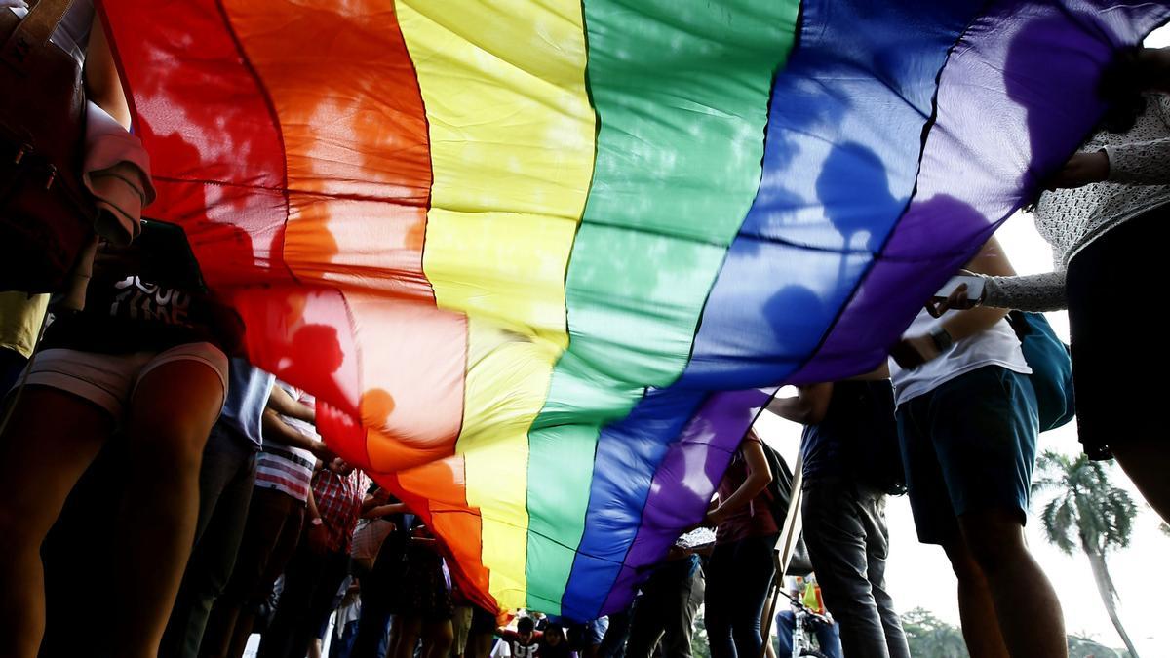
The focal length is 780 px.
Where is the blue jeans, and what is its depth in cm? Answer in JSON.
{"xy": [212, 537], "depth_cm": 193.3}
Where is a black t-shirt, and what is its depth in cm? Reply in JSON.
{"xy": [138, 319], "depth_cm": 143.2}
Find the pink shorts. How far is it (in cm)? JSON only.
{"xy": [116, 371], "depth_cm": 138.5}
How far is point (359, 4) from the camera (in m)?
1.390
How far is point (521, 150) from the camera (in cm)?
154.2
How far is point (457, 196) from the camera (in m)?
1.622
